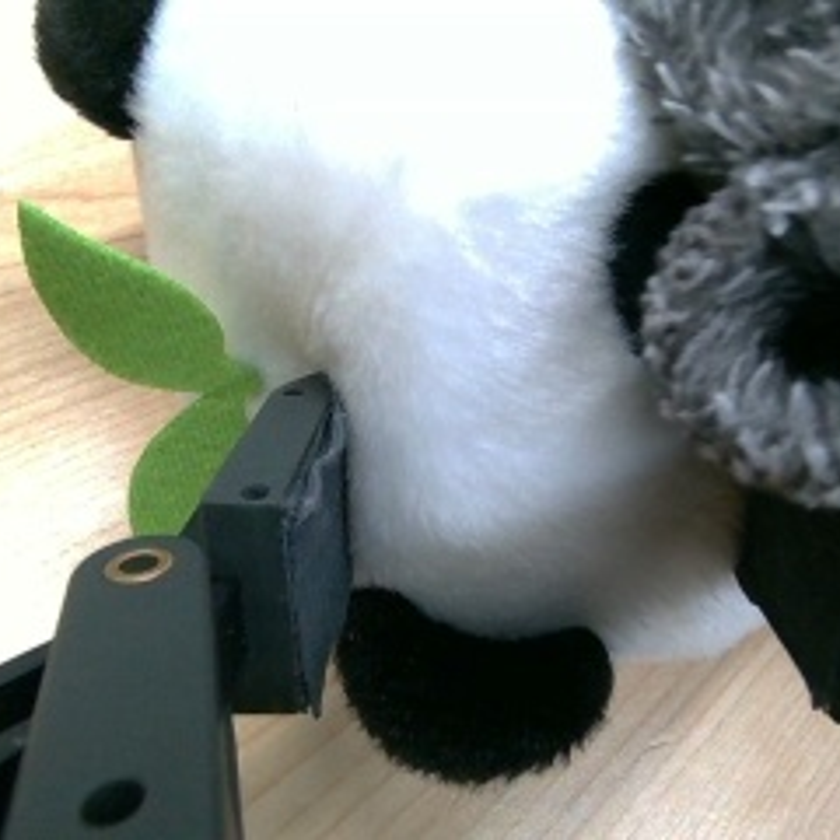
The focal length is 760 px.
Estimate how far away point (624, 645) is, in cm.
9.5
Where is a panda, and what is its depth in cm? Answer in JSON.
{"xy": [418, 197], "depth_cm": 7.6}
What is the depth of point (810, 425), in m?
0.06
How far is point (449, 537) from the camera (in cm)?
8.3
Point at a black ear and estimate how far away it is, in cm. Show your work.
Pixel: (481, 708)
Edges: (340, 671), (598, 722)
Span in the image = sqrt((598 - 340)^2 + (722 - 671)^2) = 263 px
True span ≈ 3.0 cm
Depth = focal length * true span / span in the image = 760 * 3.0 / 263 = 8.7 cm
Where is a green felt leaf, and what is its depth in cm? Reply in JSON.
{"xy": [187, 449], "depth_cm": 12.4}
